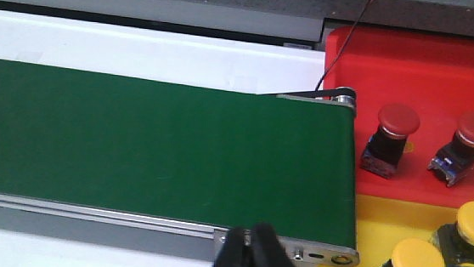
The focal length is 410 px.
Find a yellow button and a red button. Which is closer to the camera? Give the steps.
Yellow button: pixel (417, 261), depth ~ 30.1 cm
Red button: pixel (398, 118), depth ~ 38.6 cm
Comparison: 30.1 < 38.6
Closer to the camera: yellow button
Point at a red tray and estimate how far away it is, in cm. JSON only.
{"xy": [446, 76], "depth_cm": 53.7}
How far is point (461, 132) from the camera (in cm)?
38.5
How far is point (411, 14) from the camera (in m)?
0.491
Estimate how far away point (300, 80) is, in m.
0.530
